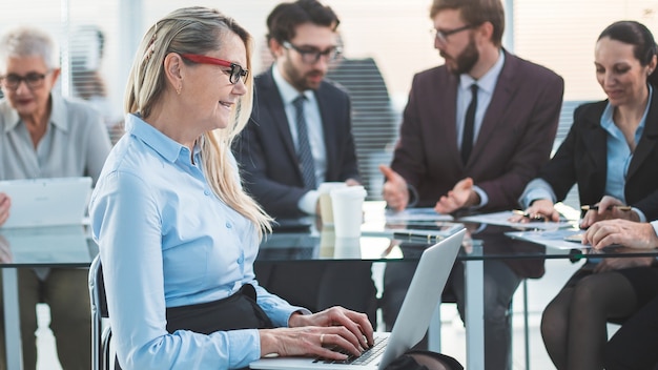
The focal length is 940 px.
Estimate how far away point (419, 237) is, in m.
2.54
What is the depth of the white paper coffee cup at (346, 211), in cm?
257.8
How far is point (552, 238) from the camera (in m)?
2.51
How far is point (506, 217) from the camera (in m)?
2.81
